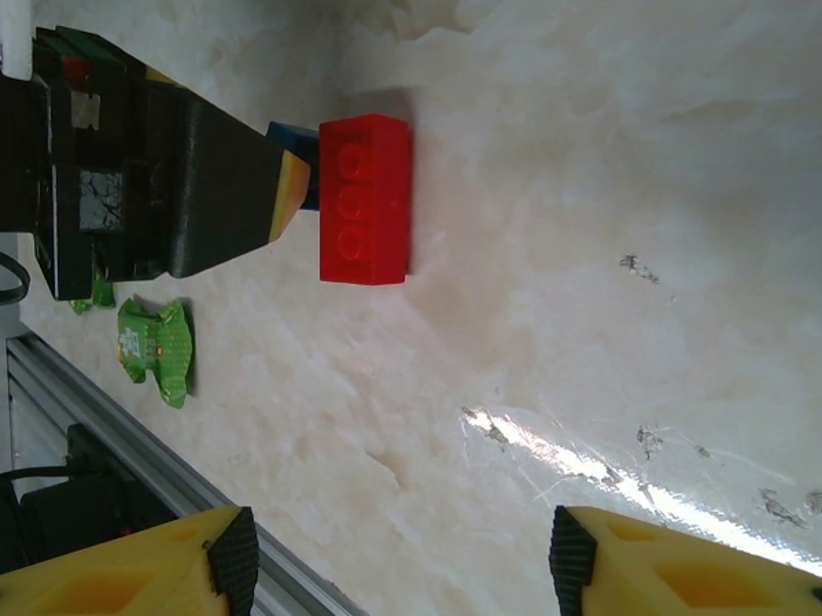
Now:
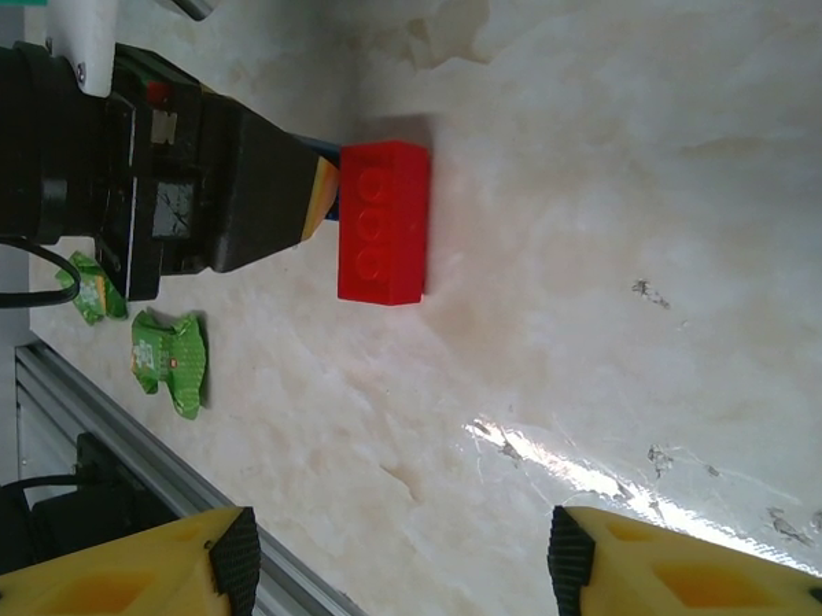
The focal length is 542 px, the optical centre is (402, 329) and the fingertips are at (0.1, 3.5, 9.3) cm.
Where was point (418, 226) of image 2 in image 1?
[400, 203]
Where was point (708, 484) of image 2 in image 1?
[699, 466]
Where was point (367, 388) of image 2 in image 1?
[352, 373]
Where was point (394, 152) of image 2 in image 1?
[373, 127]
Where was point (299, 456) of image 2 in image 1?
[286, 443]
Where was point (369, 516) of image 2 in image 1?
[356, 503]
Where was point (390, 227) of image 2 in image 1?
[370, 204]
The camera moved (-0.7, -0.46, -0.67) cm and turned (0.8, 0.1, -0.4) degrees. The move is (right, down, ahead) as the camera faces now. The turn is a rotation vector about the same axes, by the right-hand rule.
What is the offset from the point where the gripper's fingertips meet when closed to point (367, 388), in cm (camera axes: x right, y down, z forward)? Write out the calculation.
In image 1: (352, 373)
Lens distortion: small
Without the rotation = (352, 373) rotated by (-0.8, -0.1, 0.4) degrees = (351, 380)
Parallax in x = 351 − 367 = -16 px
Pixels from centre = 351 − 402 = -51 px
Depth = (focal length × move right − pixels from centre × move ahead) / parallax = (542 × (-0.7) − (-51) × (-0.67)) / (-16) = (-379.4 − 34.17) / (-16) = -413.57 / (-16) = 25.8 cm
Right of the camera = (x − centre x) × depth / focal length = (367 − 402) × 25.8 / 542 = -1.7 cm
Down from the camera = (y − centre y) × depth / focal length = (388 − 329) × 25.8 / 542 = 2.8 cm
Offset = (right, down, depth) − fingertips = (-1.7, 2.8, 25.8) − (0.1, 3.5, 9.3) = (-1.8, -0.7, 16.5) cm
Between the fingers? no
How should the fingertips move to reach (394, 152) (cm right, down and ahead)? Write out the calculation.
In image 1: (373, 127)
Lens distortion: small
Without the rotation = (373, 127) rotated by (-0.8, -0.1, 0.4) degrees = (374, 135)
Parallax in x = 374 − 394 = -20 px
Pixels from centre = 374 − 402 = -28 px
Depth = (focal length × move right − pixels from centre × move ahead) / parallax = (542 × (-0.7) − (-28) × (-0.67)) / (-20) = (-379.4 − 18.76) / (-20) = -398.16 / (-20) = 19.9 cm
Right of the camera = (x − centre x) × depth / focal length = (394 − 402) × 19.9 / 542 = -0.3 cm
Down from the camera = (y − centre y) × depth / focal length = (152 − 329) × 19.9 / 542 = -6.5 cm
Offset = (right, down, depth) − fingertips = (-0.3, -6.5, 19.9) − (0.1, 3.5, 9.3) = (-0.4, -10.0, 10.6) cm
Between the fingers? no
